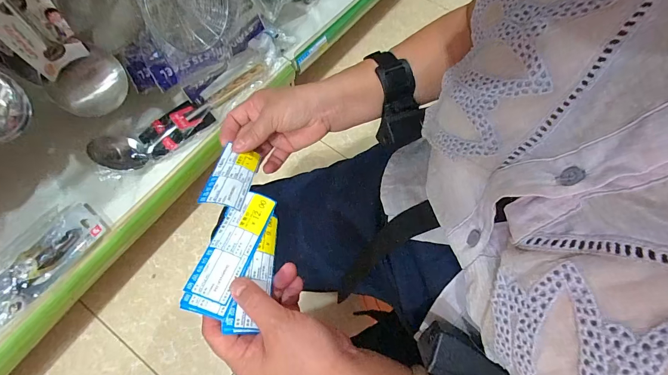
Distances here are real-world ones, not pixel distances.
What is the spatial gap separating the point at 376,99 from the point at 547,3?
0.18 m

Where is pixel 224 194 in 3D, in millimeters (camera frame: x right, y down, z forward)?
(-95, 6, 289)

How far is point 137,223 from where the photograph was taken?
0.61 meters

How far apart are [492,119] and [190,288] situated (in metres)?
0.25

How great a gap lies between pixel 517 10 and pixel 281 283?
0.870 ft

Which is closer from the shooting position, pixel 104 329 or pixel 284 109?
pixel 284 109

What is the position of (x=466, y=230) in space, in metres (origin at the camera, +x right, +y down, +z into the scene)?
(0.090, 0.030, 0.229)

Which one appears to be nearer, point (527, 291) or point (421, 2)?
point (527, 291)

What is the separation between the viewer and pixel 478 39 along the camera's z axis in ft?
0.86

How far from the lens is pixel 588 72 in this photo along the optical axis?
0.575ft

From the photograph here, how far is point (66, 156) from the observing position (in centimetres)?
65.4

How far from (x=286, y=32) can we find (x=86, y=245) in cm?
56.7

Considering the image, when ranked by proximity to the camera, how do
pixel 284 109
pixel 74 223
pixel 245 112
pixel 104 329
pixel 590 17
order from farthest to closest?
pixel 104 329 > pixel 74 223 > pixel 245 112 > pixel 284 109 > pixel 590 17

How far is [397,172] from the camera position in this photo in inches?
14.30

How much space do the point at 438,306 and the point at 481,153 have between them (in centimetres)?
13.8

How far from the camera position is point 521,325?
19.0 cm

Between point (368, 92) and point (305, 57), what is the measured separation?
435 millimetres

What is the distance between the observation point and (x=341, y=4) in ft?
2.74

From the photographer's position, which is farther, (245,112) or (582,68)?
(245,112)

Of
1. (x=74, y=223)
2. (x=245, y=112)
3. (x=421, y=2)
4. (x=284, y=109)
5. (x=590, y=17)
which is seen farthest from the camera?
(x=421, y=2)

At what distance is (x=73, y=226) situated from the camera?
56.3 cm

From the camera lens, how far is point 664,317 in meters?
0.14

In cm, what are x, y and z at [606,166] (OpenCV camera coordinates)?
(13.2, -1.0, 16.2)
